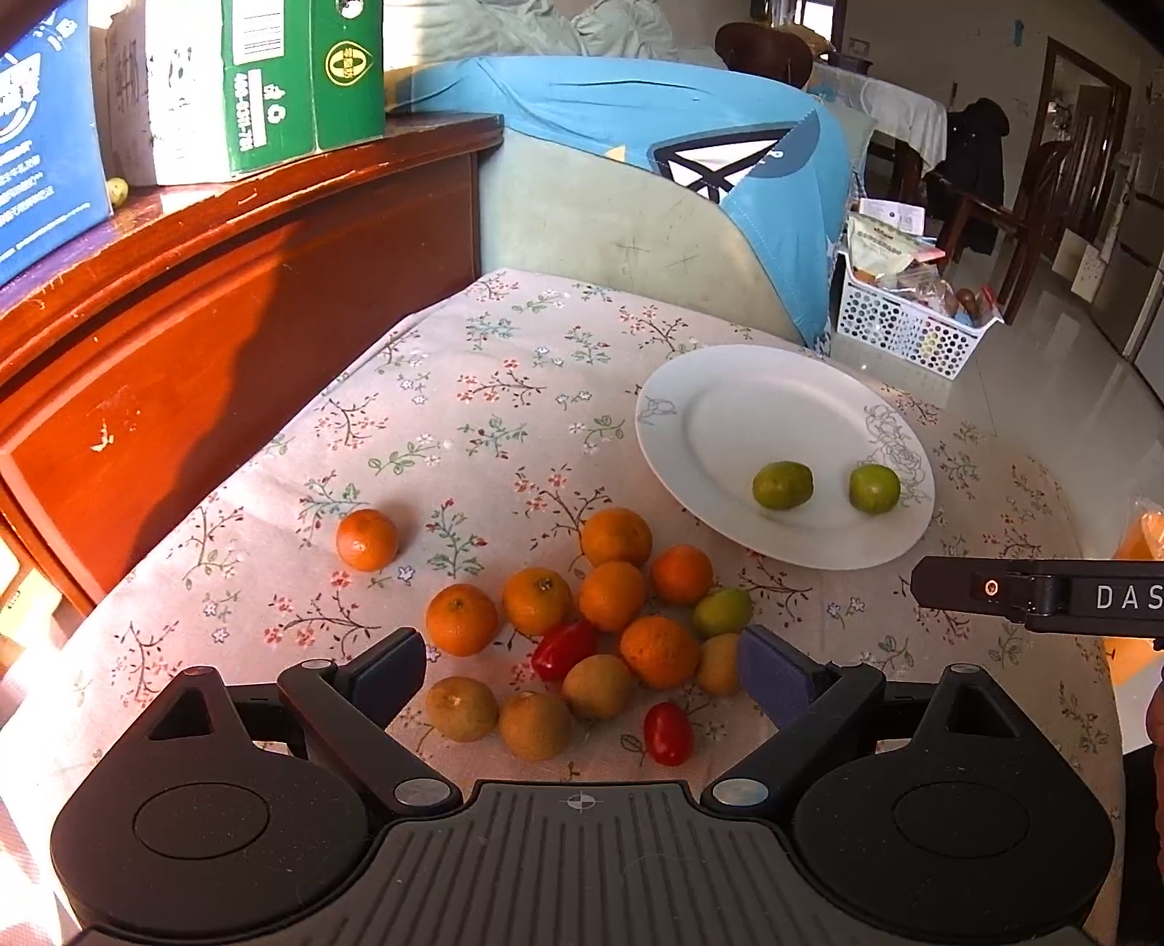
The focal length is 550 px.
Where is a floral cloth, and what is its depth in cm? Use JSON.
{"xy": [487, 422], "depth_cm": 34.2}
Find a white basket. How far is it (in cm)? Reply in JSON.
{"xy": [899, 327], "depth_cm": 108.5}
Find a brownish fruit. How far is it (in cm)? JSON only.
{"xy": [535, 724], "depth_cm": 18.6}
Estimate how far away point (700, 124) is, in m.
0.34
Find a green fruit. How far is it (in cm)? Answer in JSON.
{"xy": [782, 484], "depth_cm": 28.2}
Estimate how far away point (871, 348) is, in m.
1.17
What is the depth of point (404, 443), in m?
0.33
